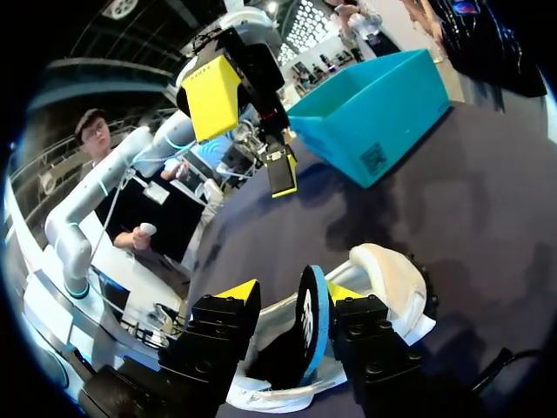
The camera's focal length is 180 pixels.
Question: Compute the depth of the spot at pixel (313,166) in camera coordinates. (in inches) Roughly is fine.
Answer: Roughly 19 inches from the viewpoint.

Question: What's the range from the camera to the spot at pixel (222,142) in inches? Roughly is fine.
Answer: It's about 109 inches away.

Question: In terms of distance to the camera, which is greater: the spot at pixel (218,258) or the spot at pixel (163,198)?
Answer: The more distant is the spot at pixel (163,198).

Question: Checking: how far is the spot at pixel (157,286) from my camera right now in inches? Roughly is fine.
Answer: Roughly 86 inches from the viewpoint.

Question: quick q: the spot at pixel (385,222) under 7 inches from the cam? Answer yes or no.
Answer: no

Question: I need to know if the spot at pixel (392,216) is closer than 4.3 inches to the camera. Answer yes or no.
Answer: no

